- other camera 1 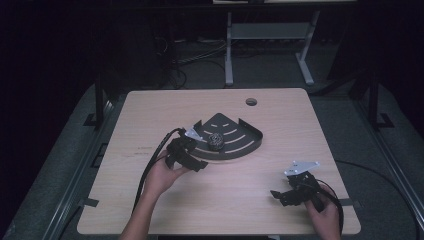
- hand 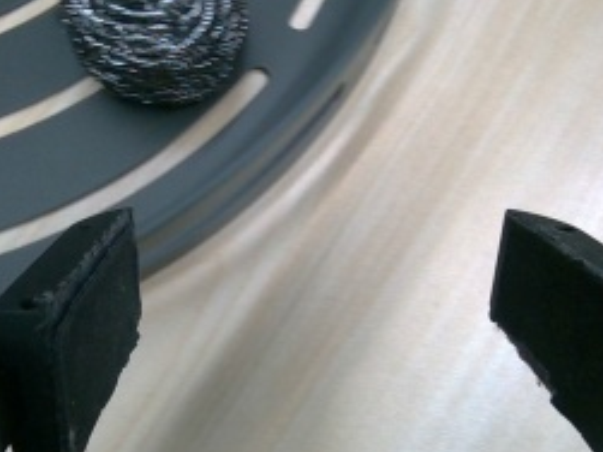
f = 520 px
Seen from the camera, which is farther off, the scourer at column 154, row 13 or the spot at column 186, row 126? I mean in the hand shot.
The spot at column 186, row 126
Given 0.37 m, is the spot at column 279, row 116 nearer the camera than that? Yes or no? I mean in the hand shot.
Yes
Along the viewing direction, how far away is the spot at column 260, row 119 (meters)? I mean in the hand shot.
0.181 m
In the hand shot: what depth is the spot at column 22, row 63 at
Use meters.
0.181 m
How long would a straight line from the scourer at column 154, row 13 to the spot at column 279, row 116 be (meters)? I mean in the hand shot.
0.055 m
